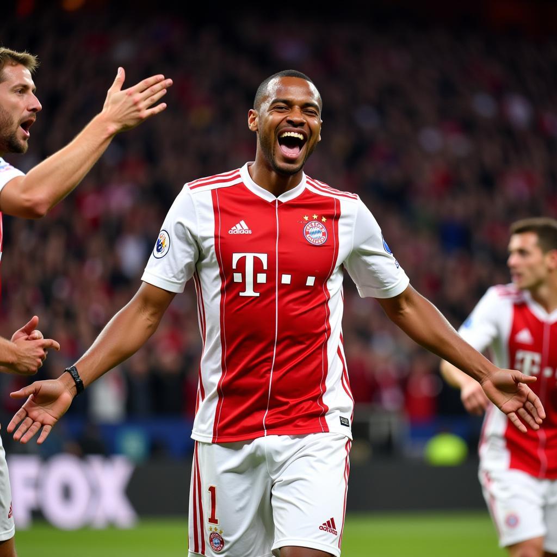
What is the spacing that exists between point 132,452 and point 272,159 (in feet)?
54.5

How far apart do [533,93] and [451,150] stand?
5.68m

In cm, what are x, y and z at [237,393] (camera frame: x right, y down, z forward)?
(-20, 55, 990)

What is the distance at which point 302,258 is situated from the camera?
9.92 metres

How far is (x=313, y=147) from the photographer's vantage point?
10.1 metres

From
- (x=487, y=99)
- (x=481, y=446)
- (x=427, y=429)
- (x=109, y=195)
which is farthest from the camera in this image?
(x=487, y=99)

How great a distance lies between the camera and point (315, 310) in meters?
9.95

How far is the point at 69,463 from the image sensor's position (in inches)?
894

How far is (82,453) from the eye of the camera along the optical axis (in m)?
24.1

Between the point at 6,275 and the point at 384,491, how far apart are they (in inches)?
293

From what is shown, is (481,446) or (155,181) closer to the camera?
(481,446)

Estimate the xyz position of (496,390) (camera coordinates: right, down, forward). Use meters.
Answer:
(1.10, 0.56, 10.44)

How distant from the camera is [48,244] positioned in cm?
3109

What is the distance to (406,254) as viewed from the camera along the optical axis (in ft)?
123

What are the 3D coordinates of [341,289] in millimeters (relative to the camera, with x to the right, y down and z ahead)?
(313, 53, 10359)

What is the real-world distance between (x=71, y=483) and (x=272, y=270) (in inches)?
528

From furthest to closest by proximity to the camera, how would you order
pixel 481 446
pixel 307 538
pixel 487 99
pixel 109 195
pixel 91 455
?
pixel 487 99, pixel 109 195, pixel 91 455, pixel 481 446, pixel 307 538

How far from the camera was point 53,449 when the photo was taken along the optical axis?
2406 cm

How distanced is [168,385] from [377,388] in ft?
13.2

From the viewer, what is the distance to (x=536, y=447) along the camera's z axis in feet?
42.7

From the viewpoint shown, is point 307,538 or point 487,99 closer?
point 307,538

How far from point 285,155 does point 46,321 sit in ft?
60.9

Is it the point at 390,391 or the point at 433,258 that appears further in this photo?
the point at 433,258
